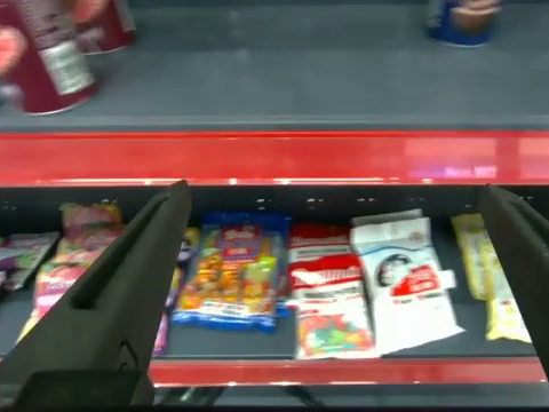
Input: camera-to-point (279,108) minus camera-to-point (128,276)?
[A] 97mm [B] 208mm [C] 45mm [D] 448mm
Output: [B]
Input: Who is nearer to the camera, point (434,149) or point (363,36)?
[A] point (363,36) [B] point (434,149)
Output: [B]
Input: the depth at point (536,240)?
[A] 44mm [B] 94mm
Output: [B]
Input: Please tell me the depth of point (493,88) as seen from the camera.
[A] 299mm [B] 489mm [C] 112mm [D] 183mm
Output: [A]
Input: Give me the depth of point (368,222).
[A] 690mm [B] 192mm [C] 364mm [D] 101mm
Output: [A]
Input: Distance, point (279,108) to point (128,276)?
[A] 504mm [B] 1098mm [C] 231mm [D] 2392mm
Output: [C]
